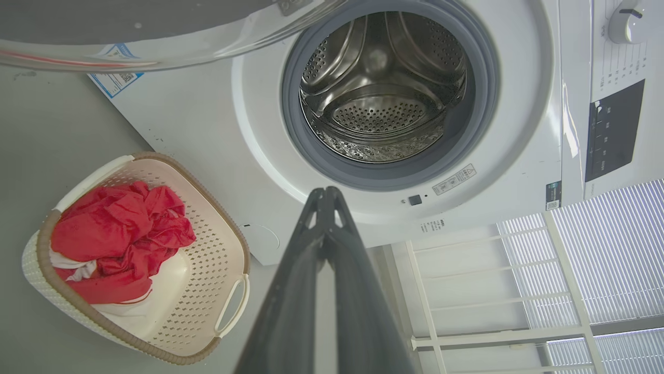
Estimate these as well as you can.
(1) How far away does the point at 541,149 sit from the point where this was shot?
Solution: It's roughly 40.8 cm from the lens.
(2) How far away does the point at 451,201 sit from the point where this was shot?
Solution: It's roughly 50.8 cm from the lens.
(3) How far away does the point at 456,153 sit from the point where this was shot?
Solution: It's roughly 45.2 cm from the lens.
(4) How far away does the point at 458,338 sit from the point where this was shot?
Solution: It's roughly 181.4 cm from the lens.
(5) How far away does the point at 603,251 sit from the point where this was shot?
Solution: It's roughly 148.1 cm from the lens.
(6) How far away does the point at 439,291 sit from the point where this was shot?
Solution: It's roughly 193.6 cm from the lens.
